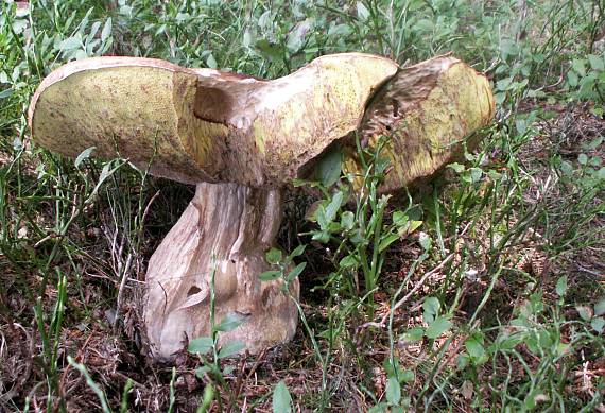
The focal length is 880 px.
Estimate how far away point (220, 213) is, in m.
0.49
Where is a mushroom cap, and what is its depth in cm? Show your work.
Location: (204, 114)
Edges: (29, 117), (363, 114)
Size in pixels = sqrt((363 - 29)**2 + (117 - 114)**2) = 334 px
Physical size ~ 15.3 cm
Distance from the camera = focal length * physical size / size in pixels = 880 * 15.3 / 334 = 40.3 cm
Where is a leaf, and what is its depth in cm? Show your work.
Location: (330, 166)
Edges: (325, 186), (335, 144)
Size in pixels = sqrt((335 - 325)**2 + (186 - 144)**2) = 43 px
Physical size ~ 2.1 cm
Distance from the camera = focal length * physical size / size in pixels = 880 * 2.1 / 43 = 43.0 cm
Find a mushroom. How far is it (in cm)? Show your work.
Location: (248, 161)
Edges: (38, 142), (490, 101)
Size in pixels = sqrt((490 - 38)**2 + (142 - 101)**2) = 454 px
Physical size ~ 22.0 cm
Distance from the camera = focal length * physical size / size in pixels = 880 * 22.0 / 454 = 42.6 cm
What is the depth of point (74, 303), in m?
0.50
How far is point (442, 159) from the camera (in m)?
0.49
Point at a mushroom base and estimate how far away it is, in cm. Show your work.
Location: (234, 264)
Edges: (170, 358), (248, 188)
Size in pixels = sqrt((248 - 170)**2 + (358 - 188)**2) = 187 px
Physical size ~ 10.4 cm
Distance from the camera = focal length * physical size / size in pixels = 880 * 10.4 / 187 = 48.9 cm
